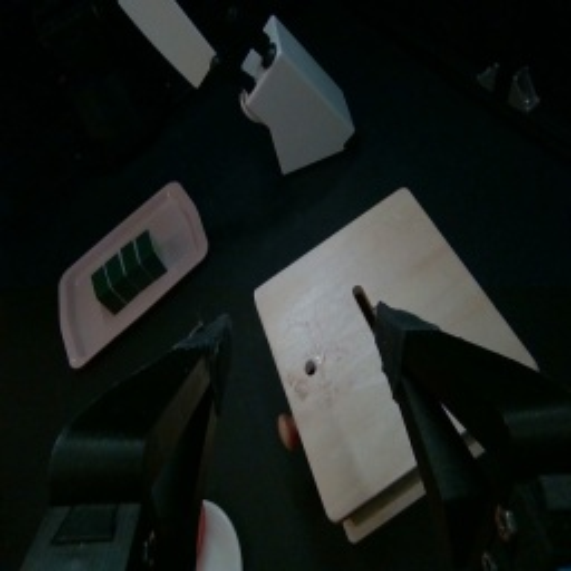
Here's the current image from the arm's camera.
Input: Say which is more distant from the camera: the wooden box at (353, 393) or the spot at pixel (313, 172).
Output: the spot at pixel (313, 172)
